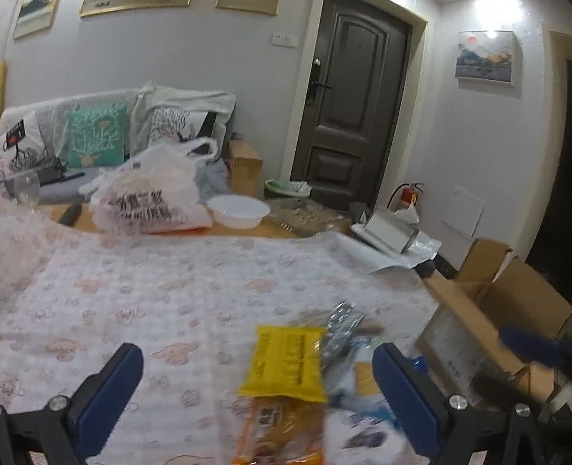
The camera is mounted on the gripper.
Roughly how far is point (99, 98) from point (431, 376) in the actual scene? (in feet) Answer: 6.4
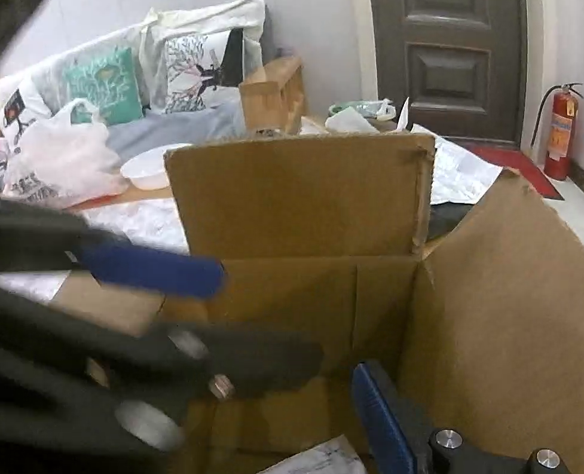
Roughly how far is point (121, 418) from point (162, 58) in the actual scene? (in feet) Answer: 5.9
